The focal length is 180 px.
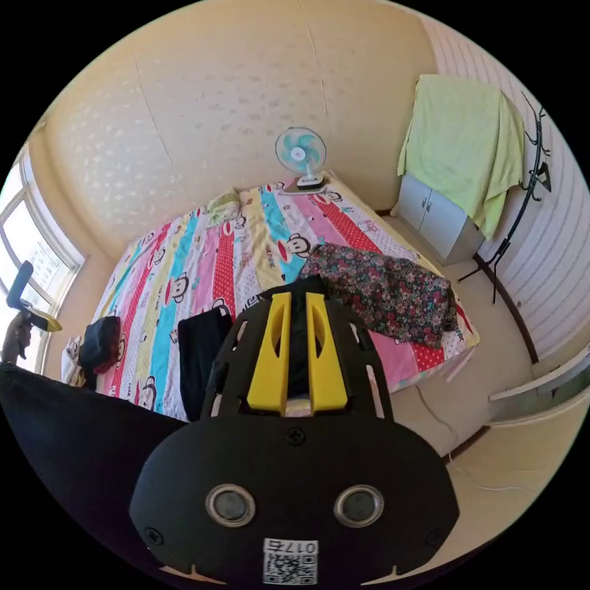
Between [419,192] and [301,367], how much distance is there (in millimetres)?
1634

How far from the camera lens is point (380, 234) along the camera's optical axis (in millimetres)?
643

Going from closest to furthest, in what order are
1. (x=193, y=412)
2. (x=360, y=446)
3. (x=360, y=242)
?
(x=360, y=446) < (x=193, y=412) < (x=360, y=242)

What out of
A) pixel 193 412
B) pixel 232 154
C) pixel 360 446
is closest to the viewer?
pixel 360 446

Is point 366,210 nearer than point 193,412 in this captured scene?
No

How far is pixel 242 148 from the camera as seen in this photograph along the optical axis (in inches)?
36.48

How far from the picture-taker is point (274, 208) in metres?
0.940

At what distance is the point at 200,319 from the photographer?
46.6cm

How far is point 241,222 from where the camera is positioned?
0.904 metres

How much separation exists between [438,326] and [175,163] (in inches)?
65.21

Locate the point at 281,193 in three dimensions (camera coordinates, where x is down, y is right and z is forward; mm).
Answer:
(-670, -92, 1055)

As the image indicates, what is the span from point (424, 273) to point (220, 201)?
1.189 metres

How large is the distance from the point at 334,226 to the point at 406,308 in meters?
0.477

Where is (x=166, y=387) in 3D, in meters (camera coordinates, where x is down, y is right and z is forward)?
(0.293, -0.415, 0.427)

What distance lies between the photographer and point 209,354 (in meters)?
0.394

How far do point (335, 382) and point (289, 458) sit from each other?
34mm

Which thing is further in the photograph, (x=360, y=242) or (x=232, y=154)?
(x=232, y=154)

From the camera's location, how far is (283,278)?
0.604 metres

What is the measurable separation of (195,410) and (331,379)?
444 mm

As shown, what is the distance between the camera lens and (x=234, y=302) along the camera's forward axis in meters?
0.579

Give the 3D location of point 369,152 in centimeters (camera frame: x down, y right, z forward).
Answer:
(-113.3, 58.2, 105.0)

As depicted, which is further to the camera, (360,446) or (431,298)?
(431,298)

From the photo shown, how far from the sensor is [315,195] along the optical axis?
955 millimetres
